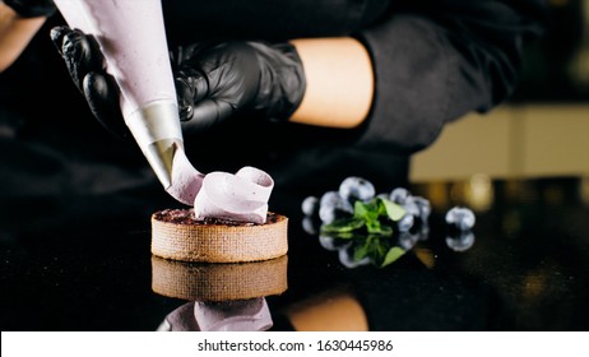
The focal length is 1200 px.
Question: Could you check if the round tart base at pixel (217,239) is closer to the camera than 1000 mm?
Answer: yes

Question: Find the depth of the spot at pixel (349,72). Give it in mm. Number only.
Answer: 919

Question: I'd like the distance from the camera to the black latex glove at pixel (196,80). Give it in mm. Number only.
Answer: 734

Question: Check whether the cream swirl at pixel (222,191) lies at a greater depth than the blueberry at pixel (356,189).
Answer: no

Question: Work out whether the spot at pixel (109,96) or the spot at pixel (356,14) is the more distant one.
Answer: spot at pixel (356,14)

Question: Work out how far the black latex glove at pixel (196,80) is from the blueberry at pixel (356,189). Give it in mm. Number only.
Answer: 120

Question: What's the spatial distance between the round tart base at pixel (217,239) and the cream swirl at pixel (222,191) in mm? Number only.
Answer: 25

